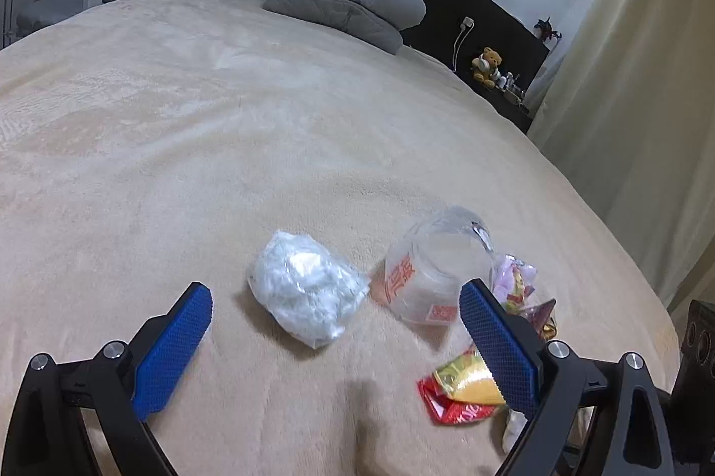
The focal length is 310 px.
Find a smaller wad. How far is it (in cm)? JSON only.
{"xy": [306, 287], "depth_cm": 14.2}
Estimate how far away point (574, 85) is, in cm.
144.0
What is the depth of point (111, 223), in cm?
14.5
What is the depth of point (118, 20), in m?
0.39
